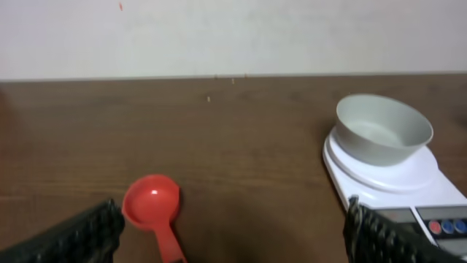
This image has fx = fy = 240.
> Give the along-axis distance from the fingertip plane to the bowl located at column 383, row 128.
Close to 0.260 meters.
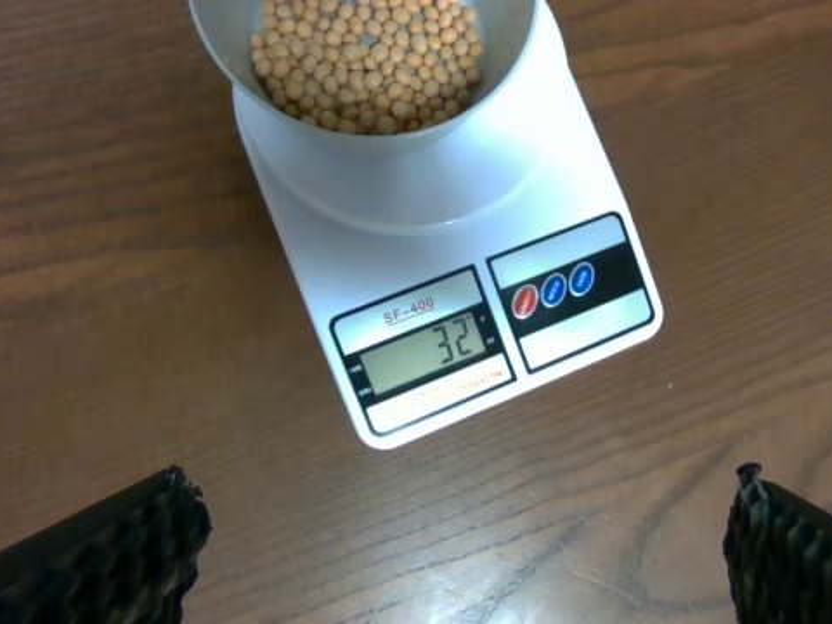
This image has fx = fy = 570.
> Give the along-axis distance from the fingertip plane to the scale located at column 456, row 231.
Close to 0.168 meters.
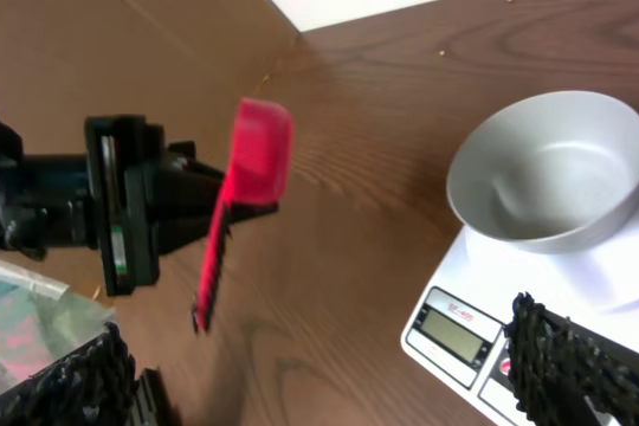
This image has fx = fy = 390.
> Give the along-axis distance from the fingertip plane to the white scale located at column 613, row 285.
Close to 0.122 meters.
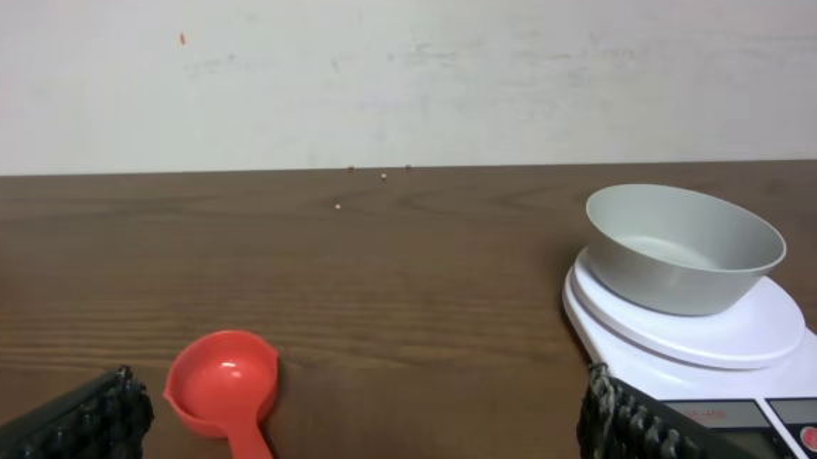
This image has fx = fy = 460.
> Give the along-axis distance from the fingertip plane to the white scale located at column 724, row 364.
Close to 0.142 meters.
